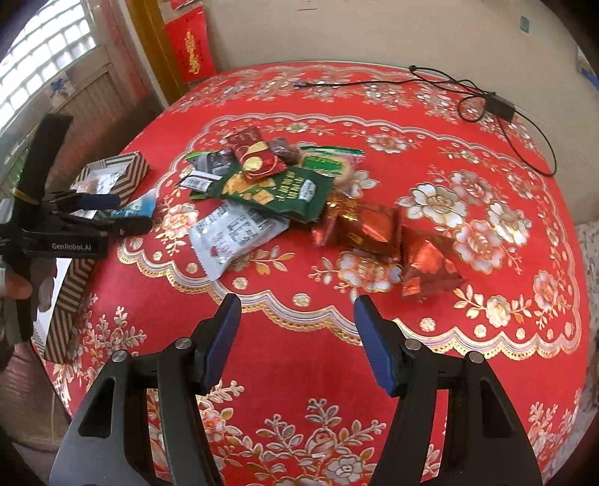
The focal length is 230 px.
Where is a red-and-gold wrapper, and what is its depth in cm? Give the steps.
Position in the image: (369, 227)
Endpoints: (355, 247), (363, 202)
Apparent span = sqrt((363 - 355)**2 + (247 - 202)**2) = 46 px
Physical span ~ 3.5 cm
Distance = focal length * physical span / apparent span = 230 * 3.5 / 46 = 17.5 cm
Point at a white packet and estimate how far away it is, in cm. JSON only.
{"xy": [234, 228], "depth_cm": 18.4}
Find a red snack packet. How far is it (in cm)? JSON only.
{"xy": [429, 270], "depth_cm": 13.0}
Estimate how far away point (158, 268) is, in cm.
19.6
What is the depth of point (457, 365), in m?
0.063
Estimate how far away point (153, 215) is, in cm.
23.5
